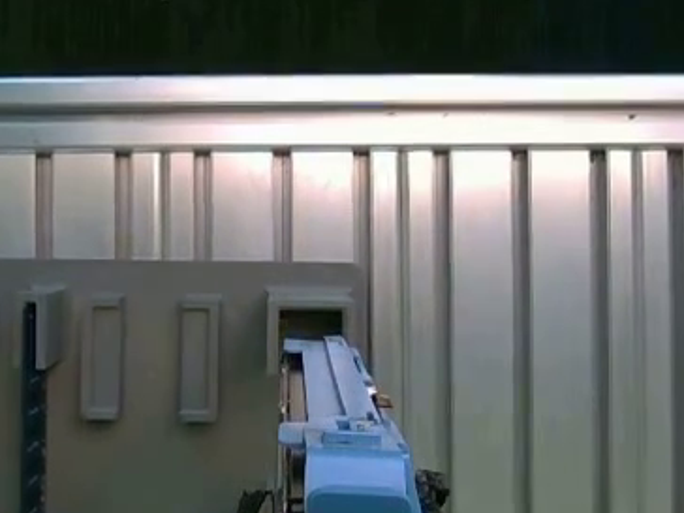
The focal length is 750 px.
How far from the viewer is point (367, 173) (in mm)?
374

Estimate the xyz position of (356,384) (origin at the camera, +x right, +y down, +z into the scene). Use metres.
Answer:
(0.004, 0.034, 0.205)

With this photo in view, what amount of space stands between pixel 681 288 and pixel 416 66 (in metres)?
0.863

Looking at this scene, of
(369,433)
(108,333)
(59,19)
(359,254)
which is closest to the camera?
(369,433)

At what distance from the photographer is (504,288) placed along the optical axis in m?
0.380

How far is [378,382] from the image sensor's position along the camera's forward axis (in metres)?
0.375

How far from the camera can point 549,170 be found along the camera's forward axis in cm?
38.0

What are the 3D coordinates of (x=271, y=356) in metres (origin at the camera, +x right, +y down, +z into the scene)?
(-0.031, 0.043, 0.325)

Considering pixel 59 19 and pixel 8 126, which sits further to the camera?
pixel 59 19

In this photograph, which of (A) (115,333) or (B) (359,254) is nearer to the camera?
(A) (115,333)

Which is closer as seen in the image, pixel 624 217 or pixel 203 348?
pixel 203 348

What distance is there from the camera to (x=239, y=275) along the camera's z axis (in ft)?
1.184

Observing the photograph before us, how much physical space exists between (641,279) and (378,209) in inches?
5.40

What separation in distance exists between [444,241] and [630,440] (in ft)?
0.449

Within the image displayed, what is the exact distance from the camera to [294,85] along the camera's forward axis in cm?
36.5

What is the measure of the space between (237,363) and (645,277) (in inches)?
8.20

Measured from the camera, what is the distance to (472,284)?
37.9cm

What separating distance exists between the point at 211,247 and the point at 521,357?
0.164m

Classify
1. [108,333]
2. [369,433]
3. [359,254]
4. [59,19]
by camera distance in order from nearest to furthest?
[369,433] < [108,333] < [359,254] < [59,19]

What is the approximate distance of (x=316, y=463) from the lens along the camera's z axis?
0.139 meters

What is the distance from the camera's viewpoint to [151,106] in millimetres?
360

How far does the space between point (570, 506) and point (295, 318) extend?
0.558 ft

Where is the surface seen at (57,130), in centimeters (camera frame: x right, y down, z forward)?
(-14.1, -6.2, 35.7)
